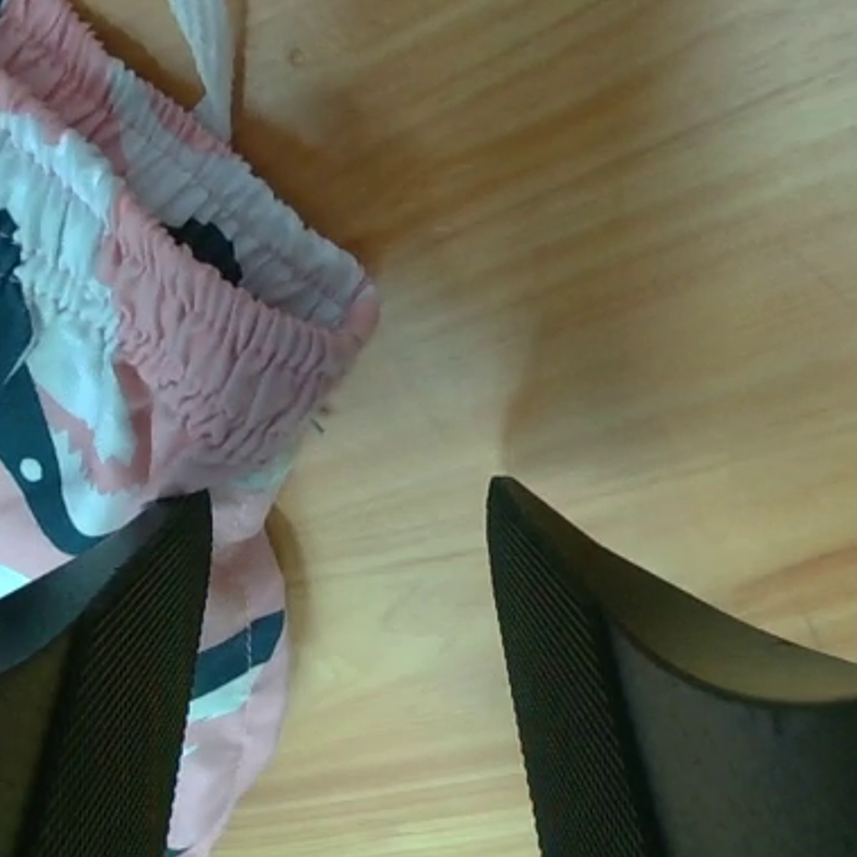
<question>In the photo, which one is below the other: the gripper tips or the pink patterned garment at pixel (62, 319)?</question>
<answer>the gripper tips</answer>
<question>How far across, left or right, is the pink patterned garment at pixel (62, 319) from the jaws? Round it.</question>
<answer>left by 4 centimeters</answer>
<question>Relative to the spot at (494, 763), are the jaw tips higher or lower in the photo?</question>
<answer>higher</answer>
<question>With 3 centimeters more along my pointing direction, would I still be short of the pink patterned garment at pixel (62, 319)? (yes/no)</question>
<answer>no</answer>
